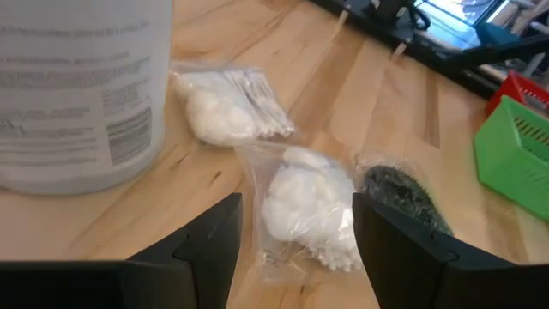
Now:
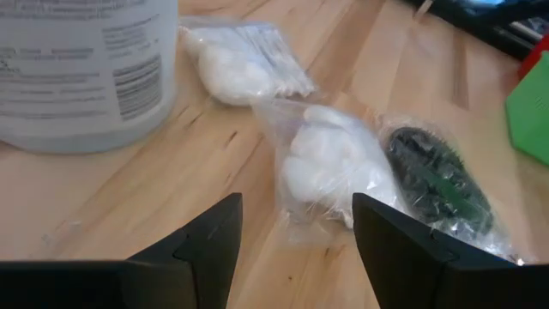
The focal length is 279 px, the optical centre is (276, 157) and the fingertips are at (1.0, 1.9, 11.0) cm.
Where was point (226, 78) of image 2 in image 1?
[212, 121]
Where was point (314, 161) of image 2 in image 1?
[290, 202]
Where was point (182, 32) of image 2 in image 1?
[172, 76]
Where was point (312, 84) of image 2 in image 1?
[292, 126]
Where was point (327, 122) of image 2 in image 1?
[304, 163]
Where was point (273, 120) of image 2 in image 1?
[254, 162]
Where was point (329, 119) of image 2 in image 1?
[306, 161]
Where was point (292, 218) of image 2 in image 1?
[269, 258]
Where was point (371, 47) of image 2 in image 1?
[349, 88]
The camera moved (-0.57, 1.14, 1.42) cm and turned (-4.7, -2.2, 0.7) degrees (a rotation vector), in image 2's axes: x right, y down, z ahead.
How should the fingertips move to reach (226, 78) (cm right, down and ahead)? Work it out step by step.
In image 1: (212, 121)
Lens distortion: small
With the camera's turn undone = (212, 121) rotated by (4.7, 2.2, -0.7) degrees = (222, 99)
Disparity in y = 99 − 78 = 21 px
Pixels from centre = 99 − 157 = -58 px
Depth = (focal length × move down − pixels from centre × move ahead) / disparity = (279 × 1.14 − (-58) × 1.42) / 21 = (318.06 − (-82.36)) / 21 = 400.42 / 21 = 19.1 cm
Right of the camera = (x − centre x) × depth / focal length = (226 − 276) × 19.1 / 279 = -3.4 cm
Down from the camera = (y − centre y) × depth / focal length = (78 − 157) × 19.1 / 279 = -5.4 cm
From the fingertips = (right, down, depth) − fingertips = (-3.4, -5.4, 19.1) − (1.0, 1.9, 11.0) = (-4.4, -7.3, 8.1) cm
Between the fingers? no
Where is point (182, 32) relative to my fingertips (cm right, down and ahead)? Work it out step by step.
In image 1: (172, 76)
Lens distortion: small
With the camera's turn undone = (172, 76) rotated by (4.7, 2.2, -0.7) degrees = (180, 53)
Disparity in y = 53 − 32 = 21 px
Pixels from centre = 53 − 157 = -104 px
Depth = (focal length × move down − pixels from centre × move ahead) / disparity = (279 × 1.14 − (-104) × 1.42) / 21 = (318.06 − (-147.68)) / 21 = 465.74 / 21 = 22.2 cm
Right of the camera = (x − centre x) × depth / focal length = (182 − 276) × 22.2 / 279 = -7.5 cm
Down from the camera = (y − centre y) × depth / focal length = (32 − 157) × 22.2 / 279 = -9.9 cm
From the fingertips = (right, down, depth) − fingertips = (-7.5, -9.9, 22.2) − (1.0, 1.9, 11.0) = (-8.5, -11.8, 11.2) cm
Between the fingers? no
